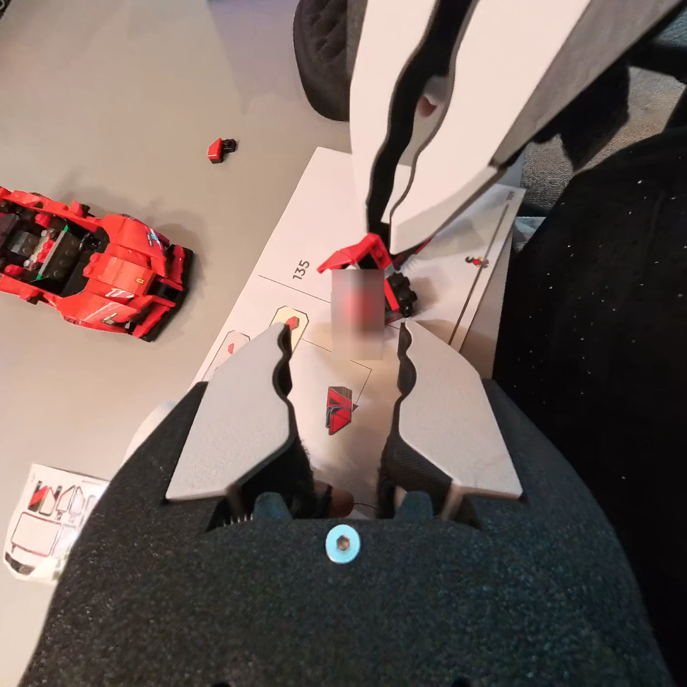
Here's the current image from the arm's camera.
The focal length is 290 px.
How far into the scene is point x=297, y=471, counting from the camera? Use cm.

I'd estimate 7.9 centimetres.

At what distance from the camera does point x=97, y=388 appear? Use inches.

It's roughly 7.1 inches from the lens.

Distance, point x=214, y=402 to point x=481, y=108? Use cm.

About 11.7 centimetres, straight-line.

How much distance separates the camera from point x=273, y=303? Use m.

I'd estimate 0.168 metres.

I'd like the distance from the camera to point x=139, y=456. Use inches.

Roughly 2.7 inches from the viewpoint.

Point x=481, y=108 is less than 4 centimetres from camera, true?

nope

